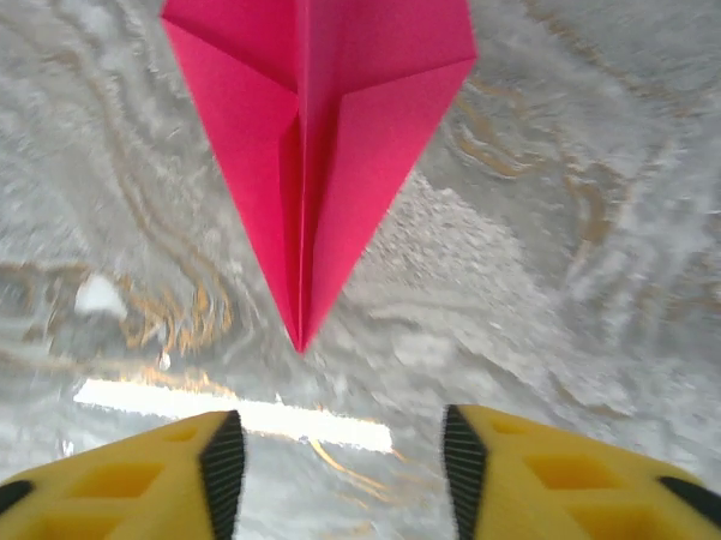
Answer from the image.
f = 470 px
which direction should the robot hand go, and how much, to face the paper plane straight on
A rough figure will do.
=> 0 centimetres to the left; 6 centimetres up
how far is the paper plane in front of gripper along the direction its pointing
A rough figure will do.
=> 8 centimetres
